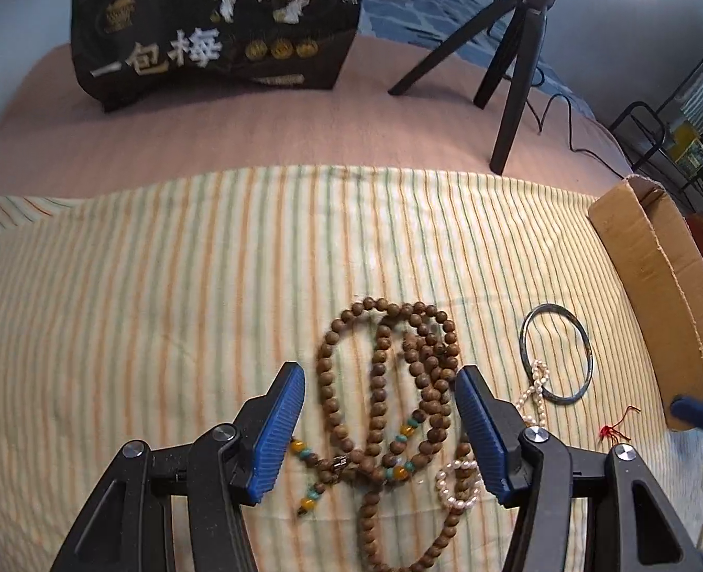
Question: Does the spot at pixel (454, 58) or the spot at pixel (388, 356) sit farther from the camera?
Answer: The spot at pixel (454, 58).

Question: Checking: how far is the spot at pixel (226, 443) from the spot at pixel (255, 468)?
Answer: Around 10 millimetres.

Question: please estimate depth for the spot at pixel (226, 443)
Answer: Around 72 millimetres.

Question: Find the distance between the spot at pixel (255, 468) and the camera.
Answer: Around 68 millimetres.

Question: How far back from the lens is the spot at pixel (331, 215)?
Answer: Around 186 millimetres.

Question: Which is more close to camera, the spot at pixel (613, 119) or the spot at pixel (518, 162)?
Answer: The spot at pixel (518, 162).

